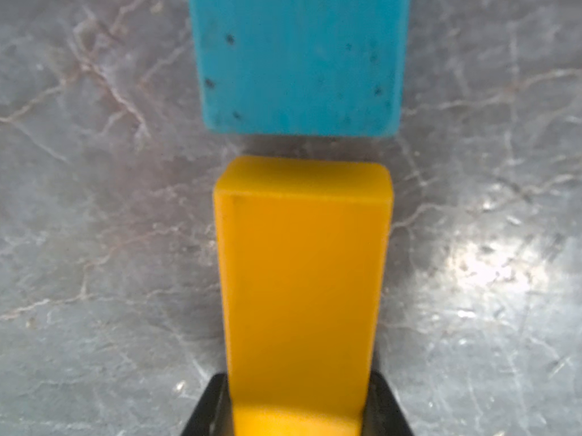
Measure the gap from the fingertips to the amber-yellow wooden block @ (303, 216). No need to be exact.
6 cm

